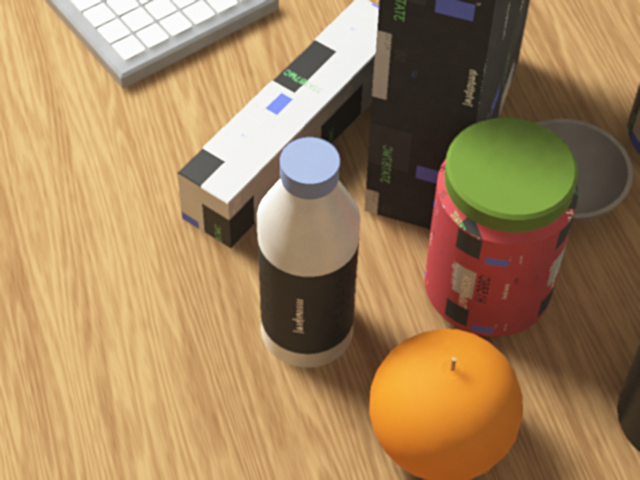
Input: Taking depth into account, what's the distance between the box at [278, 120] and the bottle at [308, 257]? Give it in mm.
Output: 163 millimeters
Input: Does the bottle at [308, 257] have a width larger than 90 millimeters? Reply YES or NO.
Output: NO
